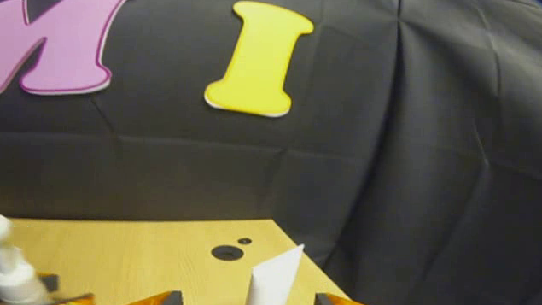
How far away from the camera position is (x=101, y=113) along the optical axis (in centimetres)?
35.8

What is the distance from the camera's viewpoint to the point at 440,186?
0.571 m

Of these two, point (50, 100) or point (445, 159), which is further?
point (445, 159)

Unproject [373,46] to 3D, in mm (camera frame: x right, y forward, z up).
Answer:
(247, 525, 310)

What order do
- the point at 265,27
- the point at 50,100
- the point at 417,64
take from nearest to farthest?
1. the point at 50,100
2. the point at 265,27
3. the point at 417,64

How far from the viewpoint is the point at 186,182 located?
0.478 m

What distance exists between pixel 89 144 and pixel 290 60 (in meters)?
0.403

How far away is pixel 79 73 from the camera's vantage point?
31.0 centimetres

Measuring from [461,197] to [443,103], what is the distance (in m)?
0.286

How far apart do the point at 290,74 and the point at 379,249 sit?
0.591 meters

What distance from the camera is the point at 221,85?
43.1 cm

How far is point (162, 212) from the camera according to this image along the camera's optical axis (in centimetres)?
48.4

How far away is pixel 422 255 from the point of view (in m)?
0.575

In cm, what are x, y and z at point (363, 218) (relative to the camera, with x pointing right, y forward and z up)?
(28.1, 71.9, -20.8)

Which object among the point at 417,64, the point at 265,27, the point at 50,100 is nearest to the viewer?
the point at 50,100

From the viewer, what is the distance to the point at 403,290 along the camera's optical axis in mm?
588

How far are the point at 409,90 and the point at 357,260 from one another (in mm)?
603

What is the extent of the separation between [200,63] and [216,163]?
220mm

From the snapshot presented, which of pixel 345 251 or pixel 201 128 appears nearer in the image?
pixel 201 128

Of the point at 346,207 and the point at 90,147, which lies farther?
the point at 346,207

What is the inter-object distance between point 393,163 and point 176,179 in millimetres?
557

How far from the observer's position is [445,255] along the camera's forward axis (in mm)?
527

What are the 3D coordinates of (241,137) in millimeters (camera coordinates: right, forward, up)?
(-54, 488, 34)
